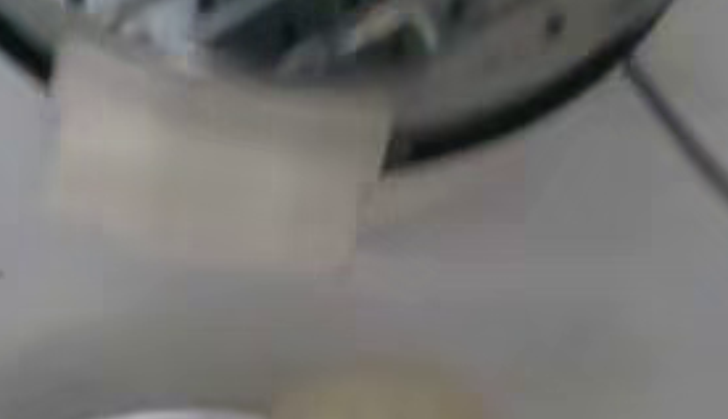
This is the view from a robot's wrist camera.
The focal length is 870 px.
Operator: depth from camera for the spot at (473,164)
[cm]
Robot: 42.0
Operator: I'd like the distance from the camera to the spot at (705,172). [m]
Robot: 0.434
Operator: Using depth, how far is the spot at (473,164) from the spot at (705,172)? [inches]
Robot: 4.6
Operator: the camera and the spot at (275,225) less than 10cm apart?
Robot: No
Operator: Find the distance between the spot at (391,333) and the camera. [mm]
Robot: 397
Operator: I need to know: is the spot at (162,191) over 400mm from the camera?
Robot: No
